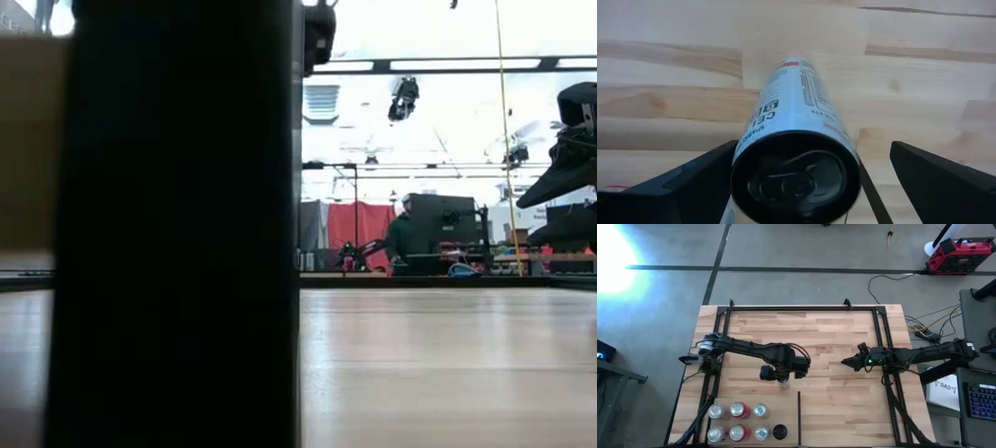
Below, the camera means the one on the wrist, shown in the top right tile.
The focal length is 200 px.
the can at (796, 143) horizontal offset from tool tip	Left by 0.4in
